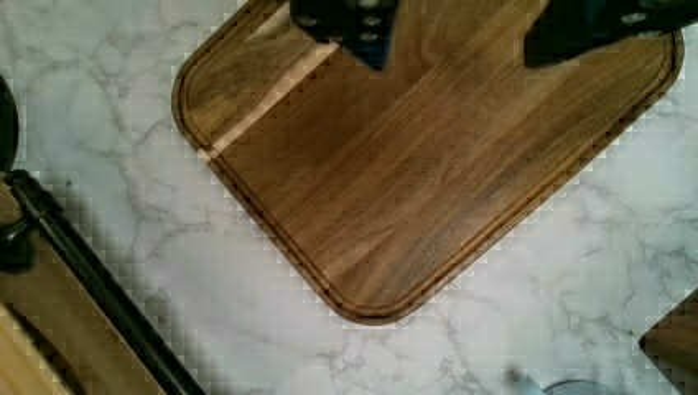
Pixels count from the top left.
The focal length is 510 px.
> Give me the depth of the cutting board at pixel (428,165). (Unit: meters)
0.447 meters.
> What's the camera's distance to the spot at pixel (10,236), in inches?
15.6 inches.
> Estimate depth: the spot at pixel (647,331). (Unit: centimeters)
43.2 centimeters.
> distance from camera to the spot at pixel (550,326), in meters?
0.440 meters.
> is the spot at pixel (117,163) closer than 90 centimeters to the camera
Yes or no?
Yes.
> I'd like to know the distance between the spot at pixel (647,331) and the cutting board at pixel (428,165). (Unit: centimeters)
23.2 centimeters.
